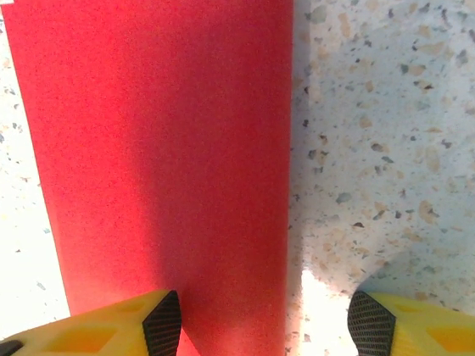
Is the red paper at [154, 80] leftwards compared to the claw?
yep
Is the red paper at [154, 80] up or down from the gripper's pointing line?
up
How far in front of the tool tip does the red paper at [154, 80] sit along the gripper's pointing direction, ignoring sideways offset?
0.023 metres
